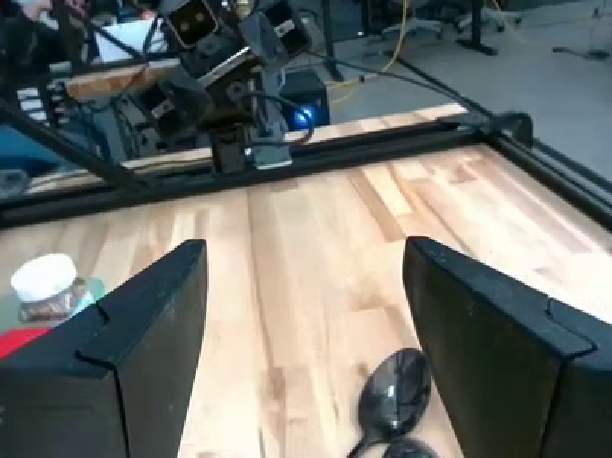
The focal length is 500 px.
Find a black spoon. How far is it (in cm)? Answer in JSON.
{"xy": [396, 394], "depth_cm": 34.0}
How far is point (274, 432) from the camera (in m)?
0.35
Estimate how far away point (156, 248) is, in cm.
59.4
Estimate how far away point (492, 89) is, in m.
3.51
